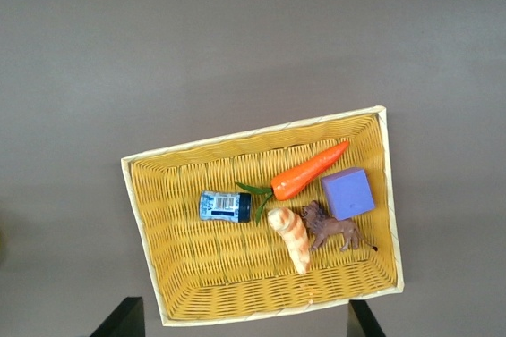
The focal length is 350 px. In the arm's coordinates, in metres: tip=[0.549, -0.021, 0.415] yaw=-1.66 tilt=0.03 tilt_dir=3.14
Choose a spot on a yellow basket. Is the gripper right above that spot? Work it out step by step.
Yellow basket: pixel (163, 279)
Spot straight below the gripper: (262, 180)
Gap right in the image ≈ -0.162 m
Gap up in the image ≈ -0.154 m
Image right, in the arm's axes = (cos(yaw), sin(yaw)) = (cos(-1.66), sin(-1.66)) = (-0.089, -0.996)
Image up, in the arm's axes = (-sin(yaw), cos(yaw)) = (0.996, -0.089)
Move = gap right × image right + gap up × image up = -0.162 × (-0.089, -0.996) + (-0.154) × (0.996, -0.089) = (-0.139, 0.175) m
New position = tip + move = (0.549, -0.021) + (-0.139, 0.175) = (0.410, 0.154) m
Length of the move = √((-0.139)² + 0.175²) = 0.223 m
Lined up (within 0.02 m)? 0.223 ≥ 0.02, so no
